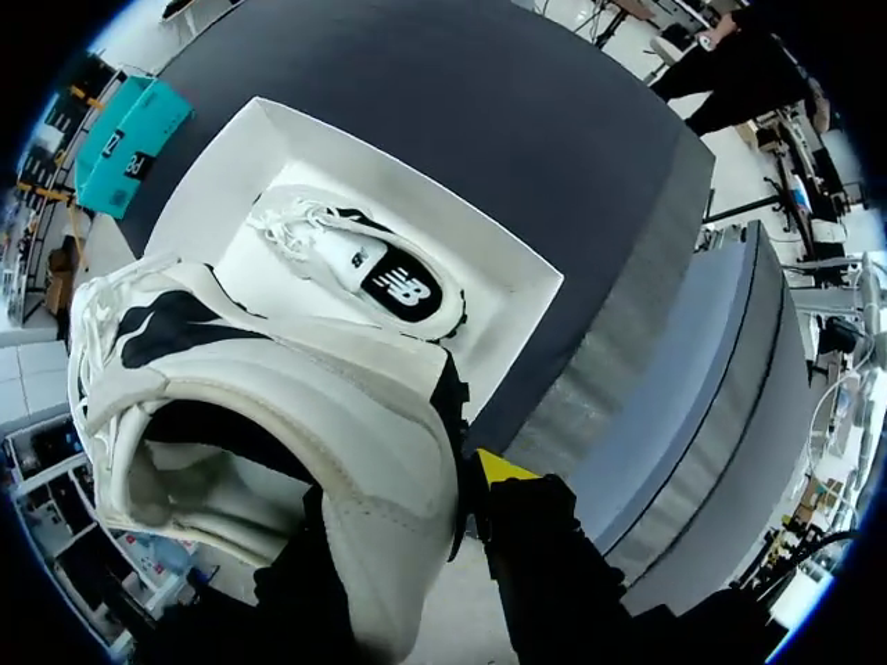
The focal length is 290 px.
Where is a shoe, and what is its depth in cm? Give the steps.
Location: (330, 241)
Opposite edges: (339, 297), (381, 226)
Size in the image = √((381 - 339)² + (297 - 226)²) = 82 px
Real size ≈ 7.7 cm
Depth = focal length × real size / size in the image = 290 × 7.7 / 82 = 27.2 cm
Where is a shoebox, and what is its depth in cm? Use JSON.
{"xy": [272, 144], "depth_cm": 27.0}
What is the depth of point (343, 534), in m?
0.059
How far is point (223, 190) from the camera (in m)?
0.252
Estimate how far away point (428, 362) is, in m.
0.115
